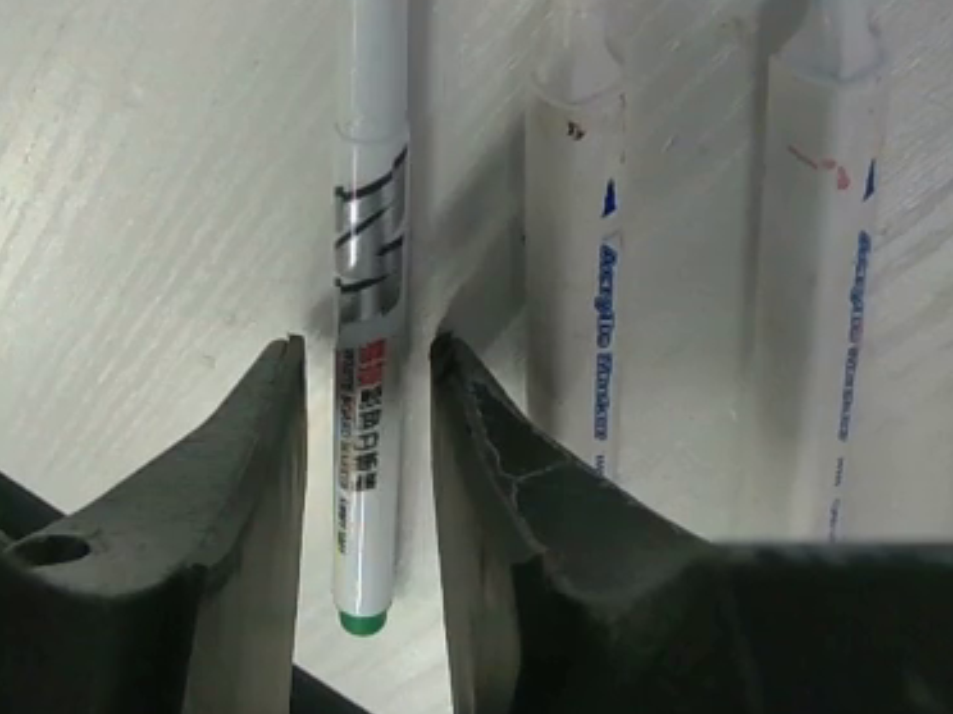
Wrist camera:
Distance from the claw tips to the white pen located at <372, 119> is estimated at 4 centimeters.
